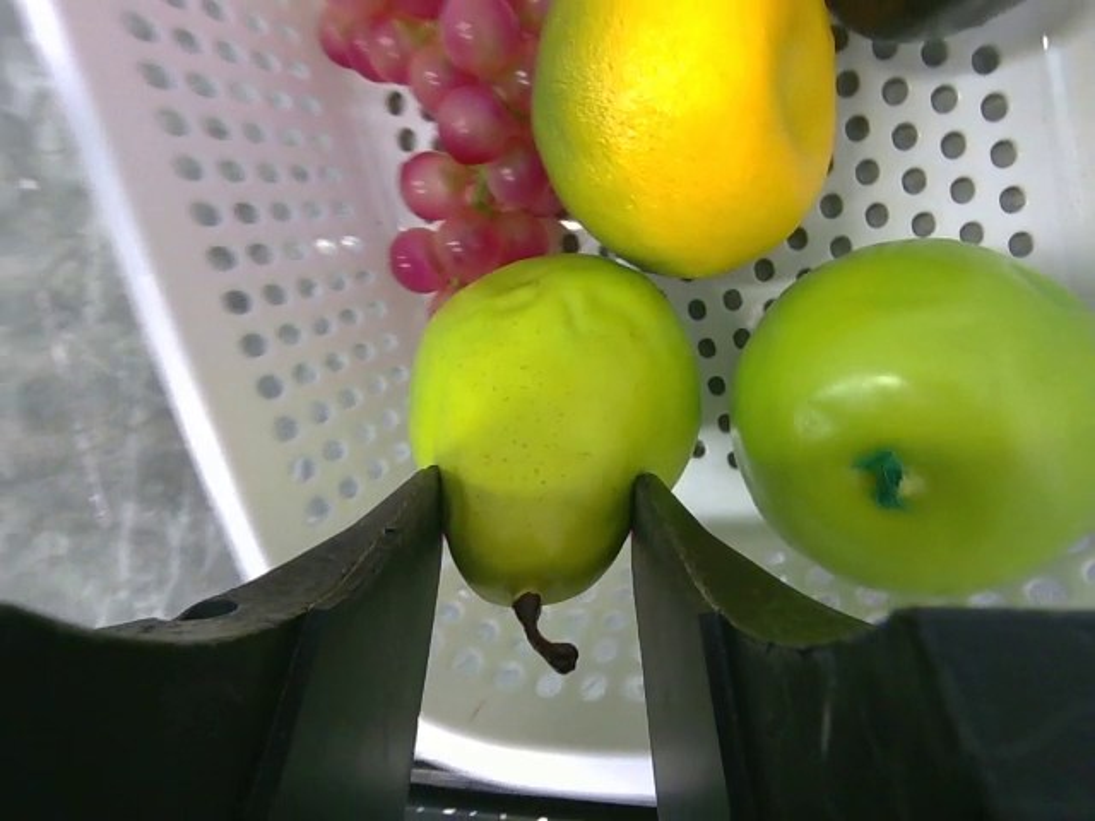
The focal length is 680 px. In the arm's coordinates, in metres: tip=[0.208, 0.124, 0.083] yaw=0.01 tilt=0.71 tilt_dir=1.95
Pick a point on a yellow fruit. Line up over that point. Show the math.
Yellow fruit: pixel (686, 112)
Going straight down, the gripper lands at: (536, 490)
Gap right in the picture ≈ 0.030 m
Gap up in the picture ≈ 0.077 m
Picture right, in the arm's axes = (cos(yaw), sin(yaw)) = (cos(0.01), sin(0.01)) = (1.000, 0.010)
Picture up, in the arm's axes = (-sin(yaw), cos(yaw)) = (-0.010, 1.000)
Move = gap right × picture right + gap up × picture up = 0.030 × (1.000, 0.010) + 0.077 × (-0.010, 1.000) = (0.029, 0.077) m
New position = tip + move = (0.208, 0.124) + (0.029, 0.077) = (0.237, 0.201) m
Length of the move = √(0.029² + 0.077²) = 0.082 m
Lined up before the move (within 0.02 m)? 0.082 ≥ 0.02, so no
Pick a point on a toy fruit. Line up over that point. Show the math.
Toy fruit: pixel (914, 409)
Going straight down, the gripper lands at: (536, 490)
Gap right in the picture ≈ 0.073 m
Gap up in the picture ≈ 0.022 m
Picture right, in the arm's axes = (cos(yaw), sin(yaw)) = (cos(0.01), sin(0.01)) = (1.000, 0.010)
Picture up, in the arm's axes = (-sin(yaw), cos(yaw)) = (-0.010, 1.000)
Move = gap right × picture right + gap up × picture up = 0.073 × (1.000, 0.010) + 0.022 × (-0.010, 1.000) = (0.073, 0.023) m
New position = tip + move = (0.208, 0.124) + (0.073, 0.023) = (0.281, 0.147) m
Length of the move = √(0.073² + 0.023²) = 0.077 m
Lined up before the move (within 0.02 m)? 0.077 ≥ 0.02, so no
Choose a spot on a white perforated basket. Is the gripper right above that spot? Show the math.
White perforated basket: pixel (245, 158)
Going straight down, the gripper lands at: (536, 490)
Gap right in the picture ≈ -0.093 m
Gap up in the picture ≈ 0.077 m
Picture right, in the arm's axes = (cos(yaw), sin(yaw)) = (cos(0.01), sin(0.01)) = (1.000, 0.010)
Picture up, in the arm's axes = (-sin(yaw), cos(yaw)) = (-0.010, 1.000)
Move = gap right × picture right + gap up × picture up = -0.093 × (1.000, 0.010) + 0.077 × (-0.010, 1.000) = (-0.094, 0.076) m
New position = tip + move = (0.208, 0.124) + (-0.094, 0.076) = (0.114, 0.200) m
Length of the move = √((-0.094)² + 0.076²) = 0.121 m
Lined up (within 0.02 m)? 0.121 ≥ 0.02, so no
